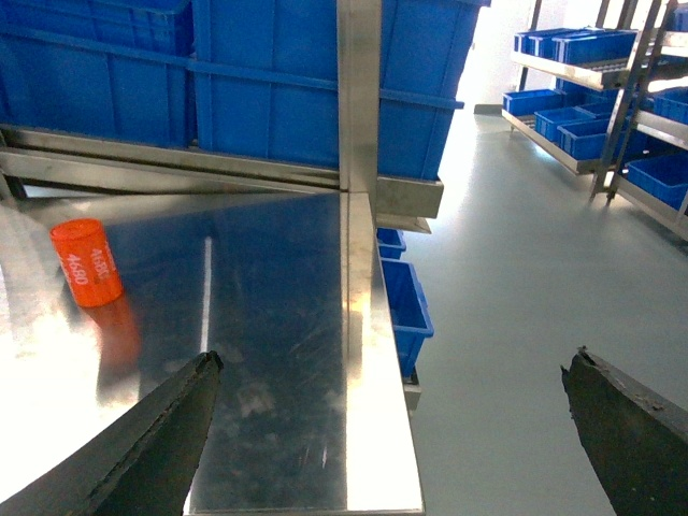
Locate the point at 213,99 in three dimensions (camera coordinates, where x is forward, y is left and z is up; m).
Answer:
(0.752, 0.238, 0.296)

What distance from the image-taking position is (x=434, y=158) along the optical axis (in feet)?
2.660

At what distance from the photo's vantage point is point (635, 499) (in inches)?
3.08

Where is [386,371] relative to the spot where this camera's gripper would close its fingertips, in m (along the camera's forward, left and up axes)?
(0.283, -0.023, -0.069)

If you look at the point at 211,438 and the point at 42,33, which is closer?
the point at 211,438

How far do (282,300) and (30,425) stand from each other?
9.46 inches

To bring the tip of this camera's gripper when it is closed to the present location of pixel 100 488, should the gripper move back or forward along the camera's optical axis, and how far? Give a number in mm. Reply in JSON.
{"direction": "back", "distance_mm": 36}

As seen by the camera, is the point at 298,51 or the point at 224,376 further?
the point at 298,51

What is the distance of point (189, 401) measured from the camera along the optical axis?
0.089m

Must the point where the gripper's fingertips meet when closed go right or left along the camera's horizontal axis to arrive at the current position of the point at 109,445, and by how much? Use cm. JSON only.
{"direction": "left", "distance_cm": 5.0}

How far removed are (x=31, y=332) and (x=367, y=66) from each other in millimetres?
547

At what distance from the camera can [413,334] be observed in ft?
3.541

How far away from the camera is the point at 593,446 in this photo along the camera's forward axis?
9.0cm

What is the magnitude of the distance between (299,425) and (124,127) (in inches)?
29.23

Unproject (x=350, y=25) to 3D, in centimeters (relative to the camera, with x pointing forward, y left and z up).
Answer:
(61.8, -0.2, 35.0)

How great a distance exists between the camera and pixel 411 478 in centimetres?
29.5

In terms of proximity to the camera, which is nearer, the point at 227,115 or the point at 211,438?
the point at 211,438

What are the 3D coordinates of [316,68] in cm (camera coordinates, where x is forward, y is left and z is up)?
(72.6, 5.6, 33.8)

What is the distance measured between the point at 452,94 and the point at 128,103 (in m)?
0.593

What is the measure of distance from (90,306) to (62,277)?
0.287ft

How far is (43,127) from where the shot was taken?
0.822 metres

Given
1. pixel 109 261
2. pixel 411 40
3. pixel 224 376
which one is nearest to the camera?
pixel 224 376

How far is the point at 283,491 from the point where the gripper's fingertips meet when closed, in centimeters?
23.1

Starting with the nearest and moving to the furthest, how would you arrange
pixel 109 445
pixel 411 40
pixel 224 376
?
pixel 109 445, pixel 224 376, pixel 411 40

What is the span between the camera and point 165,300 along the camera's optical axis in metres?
0.474

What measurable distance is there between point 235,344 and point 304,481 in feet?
0.527

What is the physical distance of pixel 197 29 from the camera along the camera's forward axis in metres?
0.695
